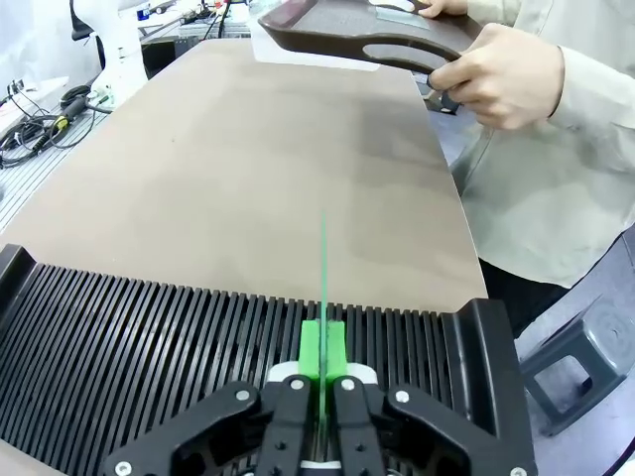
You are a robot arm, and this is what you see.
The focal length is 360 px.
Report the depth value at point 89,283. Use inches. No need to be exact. 11 inches
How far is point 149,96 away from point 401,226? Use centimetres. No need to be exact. 57 centimetres
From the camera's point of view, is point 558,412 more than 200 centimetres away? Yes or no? no
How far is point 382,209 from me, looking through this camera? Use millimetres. 401 millimetres
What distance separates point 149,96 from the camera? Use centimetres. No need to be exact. 61 centimetres
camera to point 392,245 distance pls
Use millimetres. 363 millimetres
